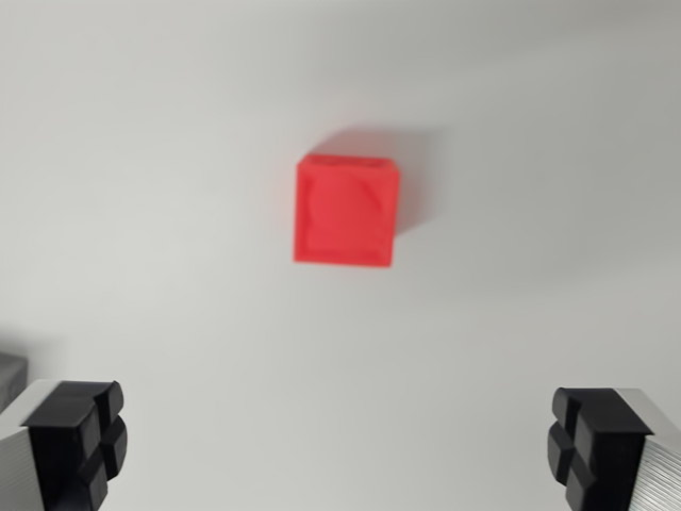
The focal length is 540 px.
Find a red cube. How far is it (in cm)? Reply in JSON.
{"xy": [346, 207], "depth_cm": 28.7}
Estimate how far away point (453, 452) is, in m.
0.388
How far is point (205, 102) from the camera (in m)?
0.320
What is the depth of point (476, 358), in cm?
36.7
